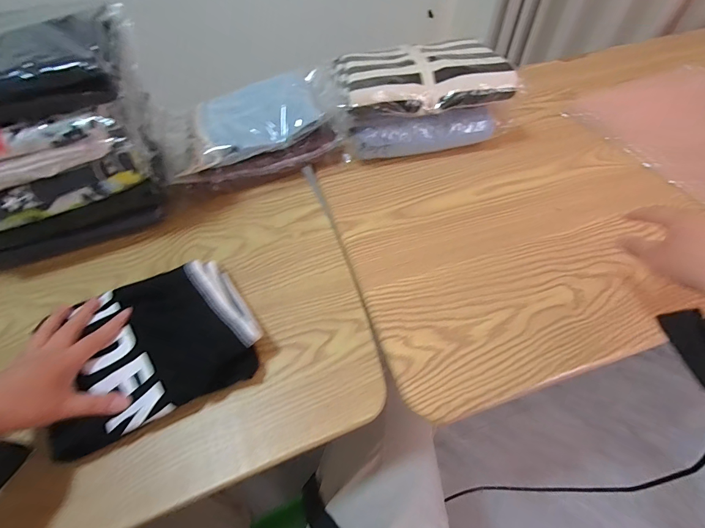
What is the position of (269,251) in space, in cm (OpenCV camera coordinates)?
(-11.6, -1.7, 47.6)

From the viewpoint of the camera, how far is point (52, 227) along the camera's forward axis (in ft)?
1.458

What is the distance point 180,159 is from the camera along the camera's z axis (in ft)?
1.709

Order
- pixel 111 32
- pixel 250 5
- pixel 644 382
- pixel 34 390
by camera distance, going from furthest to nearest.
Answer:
pixel 250 5
pixel 644 382
pixel 111 32
pixel 34 390

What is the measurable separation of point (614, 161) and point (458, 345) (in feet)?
1.411

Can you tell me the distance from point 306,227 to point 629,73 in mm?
757

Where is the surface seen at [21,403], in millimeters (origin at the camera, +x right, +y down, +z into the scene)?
(-278, 117, 287)

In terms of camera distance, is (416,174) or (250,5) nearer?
(416,174)

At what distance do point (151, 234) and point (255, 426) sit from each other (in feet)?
1.028

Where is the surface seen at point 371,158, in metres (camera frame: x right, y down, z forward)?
(0.031, -0.170, 0.552)

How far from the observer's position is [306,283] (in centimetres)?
44.4

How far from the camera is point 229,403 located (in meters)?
0.361

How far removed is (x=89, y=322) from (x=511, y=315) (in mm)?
484

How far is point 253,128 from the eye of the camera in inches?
20.32

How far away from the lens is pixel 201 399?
361 mm

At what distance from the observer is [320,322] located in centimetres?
41.2

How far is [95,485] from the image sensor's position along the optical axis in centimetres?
32.3

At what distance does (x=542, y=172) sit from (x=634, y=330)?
270 millimetres

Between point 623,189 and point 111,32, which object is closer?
point 111,32

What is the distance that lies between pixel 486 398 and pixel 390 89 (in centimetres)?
41.6

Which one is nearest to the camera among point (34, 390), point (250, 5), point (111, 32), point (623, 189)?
point (34, 390)

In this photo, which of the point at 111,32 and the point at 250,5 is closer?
the point at 111,32

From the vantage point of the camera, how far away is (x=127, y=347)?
37.3 centimetres
